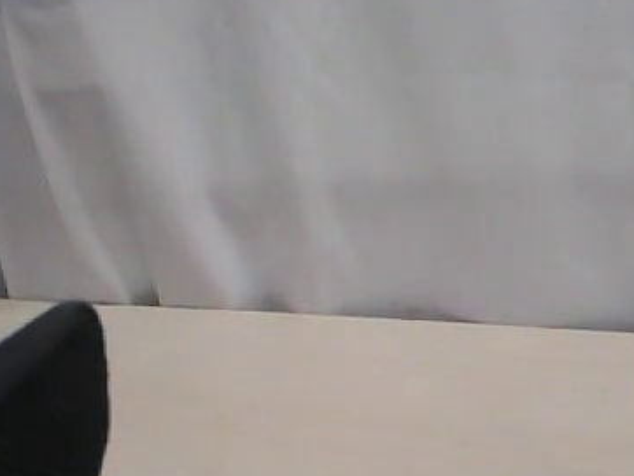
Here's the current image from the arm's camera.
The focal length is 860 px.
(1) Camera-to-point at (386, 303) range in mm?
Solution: 762 millimetres or so.
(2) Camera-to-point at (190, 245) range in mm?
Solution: 816 millimetres or so.
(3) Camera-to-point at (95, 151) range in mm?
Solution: 815 millimetres or so.
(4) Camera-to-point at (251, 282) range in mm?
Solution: 814 millimetres or so.
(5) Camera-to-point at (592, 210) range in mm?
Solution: 653 millimetres or so.
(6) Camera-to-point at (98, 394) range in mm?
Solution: 110 millimetres or so.
